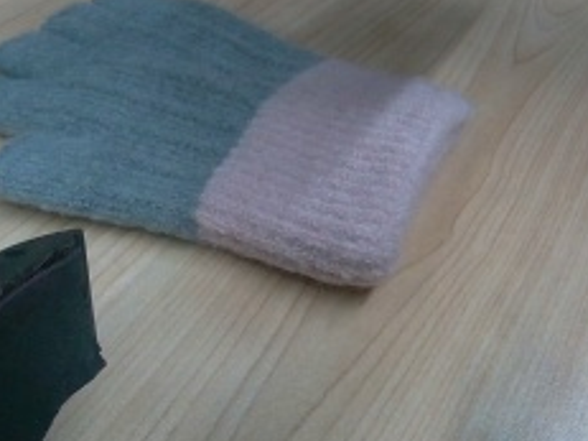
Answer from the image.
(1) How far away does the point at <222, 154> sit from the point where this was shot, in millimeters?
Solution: Around 156 mm.
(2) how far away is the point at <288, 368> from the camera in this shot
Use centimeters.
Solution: Roughly 12.7 cm from the viewpoint.
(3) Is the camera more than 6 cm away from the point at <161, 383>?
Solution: Yes
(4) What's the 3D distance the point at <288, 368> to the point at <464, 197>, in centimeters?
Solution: Roughly 7.6 cm in a straight line.
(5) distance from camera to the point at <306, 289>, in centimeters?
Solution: The camera is 14.2 cm from the point at <306, 289>.
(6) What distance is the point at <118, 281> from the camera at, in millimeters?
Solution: The camera is 143 mm from the point at <118, 281>.
